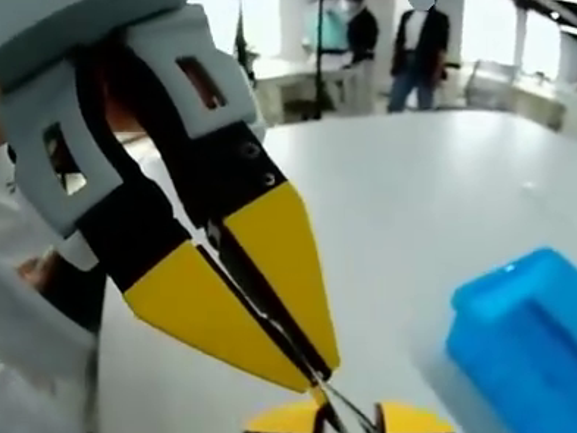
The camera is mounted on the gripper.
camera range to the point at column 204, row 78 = 0.09 meters.
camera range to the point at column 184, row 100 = 0.08 meters.
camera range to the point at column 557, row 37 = 2.78 meters.
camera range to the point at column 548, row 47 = 2.92 meters.
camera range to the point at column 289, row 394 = 0.19 meters.
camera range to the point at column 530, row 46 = 3.00 meters.
